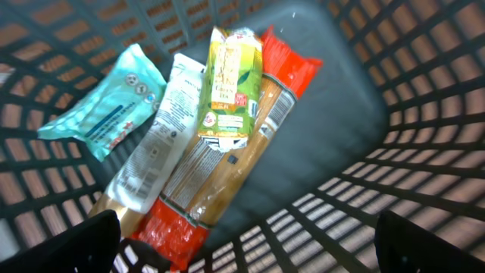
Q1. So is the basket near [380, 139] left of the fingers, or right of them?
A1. Right.

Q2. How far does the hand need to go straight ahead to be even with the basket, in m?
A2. 0.207 m.

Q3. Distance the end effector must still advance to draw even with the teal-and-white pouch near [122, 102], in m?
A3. 0.182 m.

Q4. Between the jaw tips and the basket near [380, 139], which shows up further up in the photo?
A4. The basket near [380, 139].

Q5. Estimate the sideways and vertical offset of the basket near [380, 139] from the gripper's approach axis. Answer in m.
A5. Right 0.173 m and down 0.066 m.

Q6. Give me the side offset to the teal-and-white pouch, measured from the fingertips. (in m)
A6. Left 0.130 m.

